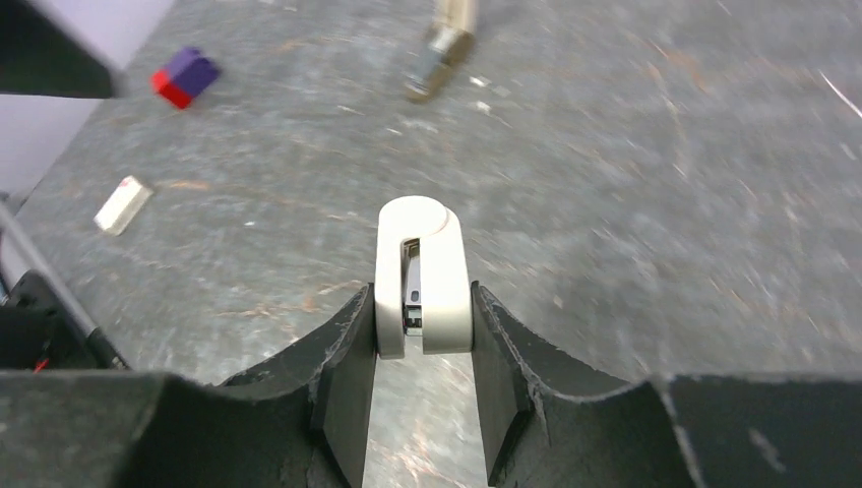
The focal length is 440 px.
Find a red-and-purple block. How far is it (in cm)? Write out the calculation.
Location: (189, 71)
Opposite edges: (163, 97), (206, 57)
Size in the image = √((206 - 163)² + (97 - 57)²) = 59 px
Physical size ≈ 6.2 cm
Distance = focal length × physical size / size in the image = 440 × 6.2 / 59 = 46.2 cm
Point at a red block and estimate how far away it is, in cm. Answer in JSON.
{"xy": [172, 94], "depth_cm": 46.8}
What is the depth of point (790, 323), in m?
0.21
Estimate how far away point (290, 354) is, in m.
0.09
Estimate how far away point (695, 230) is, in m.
0.24
